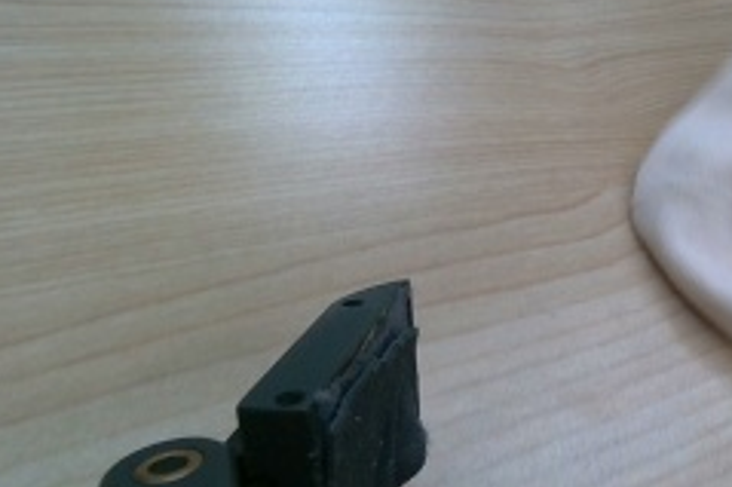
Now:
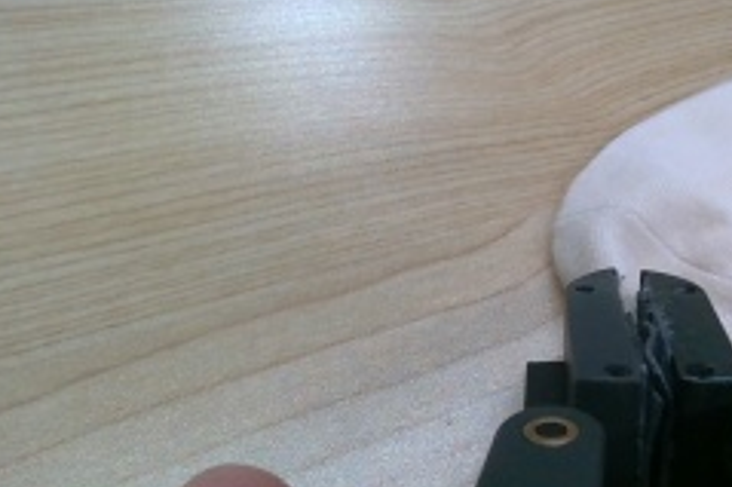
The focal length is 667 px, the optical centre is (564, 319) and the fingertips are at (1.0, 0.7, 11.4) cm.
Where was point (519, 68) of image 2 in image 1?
[592, 91]
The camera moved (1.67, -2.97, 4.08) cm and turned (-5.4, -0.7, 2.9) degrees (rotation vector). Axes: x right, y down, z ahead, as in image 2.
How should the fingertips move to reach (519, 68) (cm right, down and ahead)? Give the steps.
In image 1: (592, 91)
Lens distortion: small
Without the rotation = (592, 91) rotated by (5.4, 0.7, -2.9) degrees = (588, 17)
Disparity in x = 588 − 519 = 69 px
Pixels from centre = 588 − 564 = 24 px
Depth = (focal length × move right − pixels from centre × move ahead) ÷ disparity = (667 × 1.67 − 24 × 4.08) ÷ 69 = (1113.89 − 97.92) ÷ 69 = 1015.97 ÷ 69 = 14.7 cm
Right of the camera = (x − centre x) × depth ÷ focal length = (519 − 564) × 14.7 ÷ 667 = -1.0 cm
Down from the camera = (y − centre y) × depth ÷ focal length = (68 − 319) × 14.7 ÷ 667 = -5.5 cm
Offset = (right, down, depth) − fingertips = (-1.0, -5.5, 14.7) − (1.0, 0.7, 11.4) = (-2.0, -6.2, 3.3) cm
Would the fingertips close on that exact spot? no
